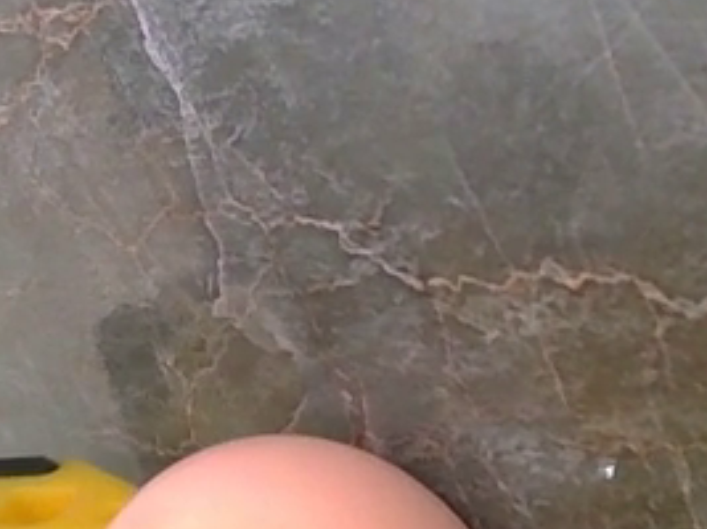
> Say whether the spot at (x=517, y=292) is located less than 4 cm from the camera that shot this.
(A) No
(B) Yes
A
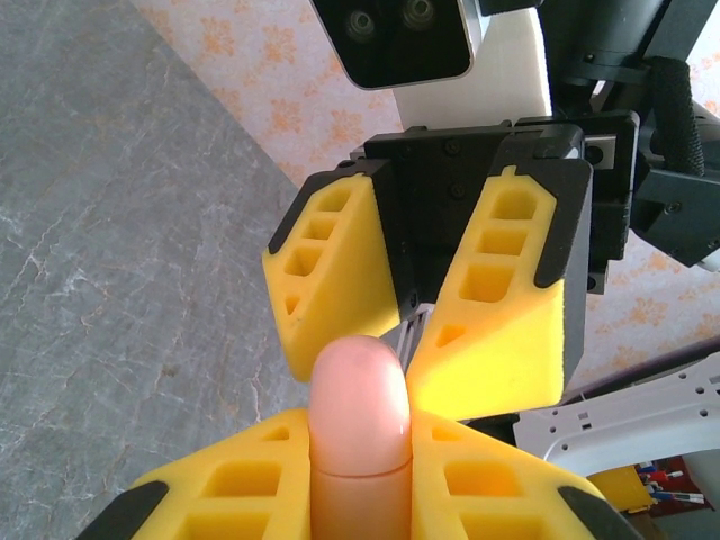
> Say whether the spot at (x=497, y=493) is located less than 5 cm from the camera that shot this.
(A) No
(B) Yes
A
